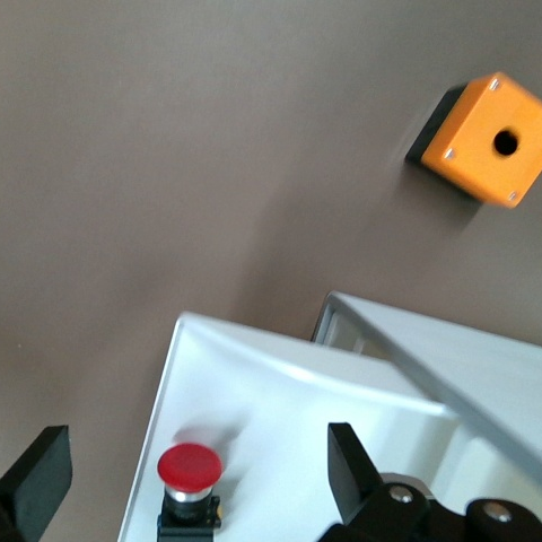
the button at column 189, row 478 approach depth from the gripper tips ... 8 centimeters
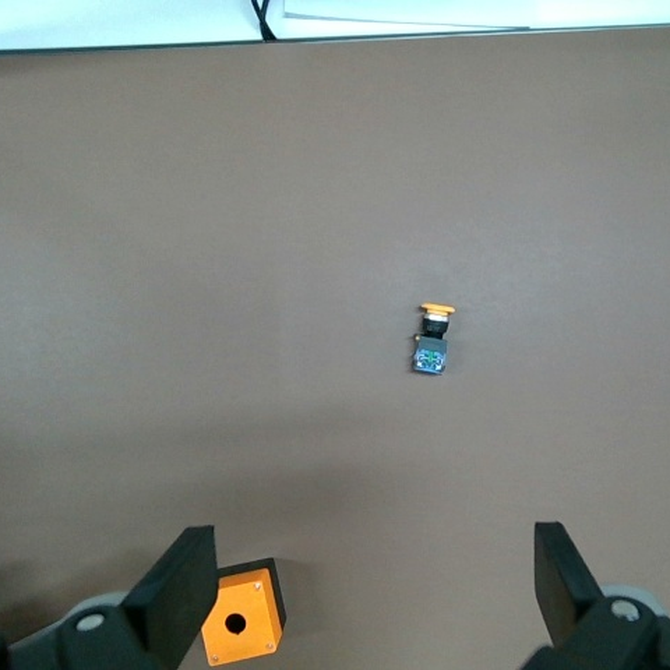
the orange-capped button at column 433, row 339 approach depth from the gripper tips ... 44 centimeters
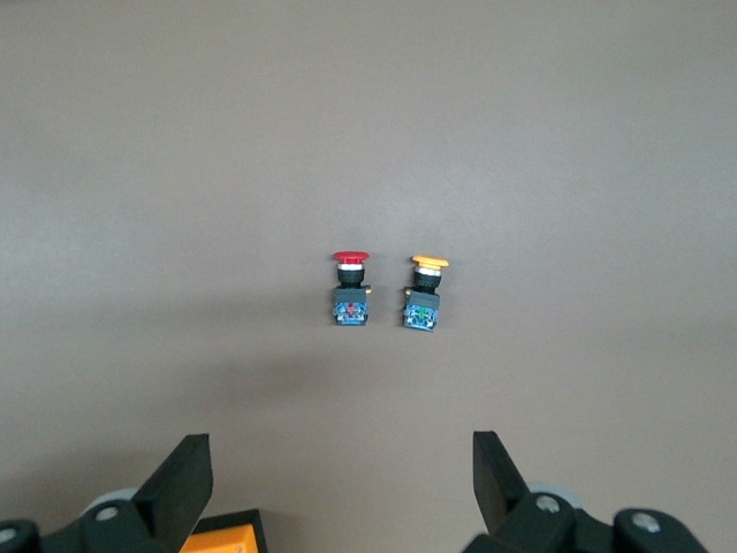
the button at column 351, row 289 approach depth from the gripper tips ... 31 centimeters
